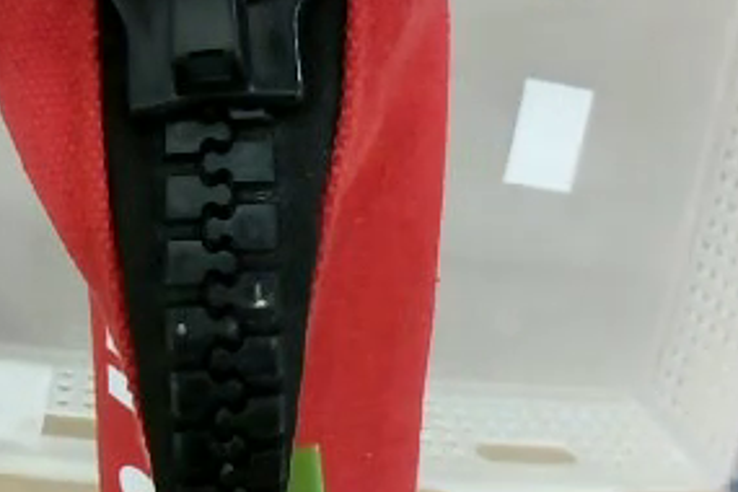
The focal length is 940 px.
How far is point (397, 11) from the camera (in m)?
0.117
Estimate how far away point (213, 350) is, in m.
0.110
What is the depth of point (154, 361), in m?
0.112
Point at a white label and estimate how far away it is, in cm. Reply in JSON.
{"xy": [552, 120], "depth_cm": 41.9}
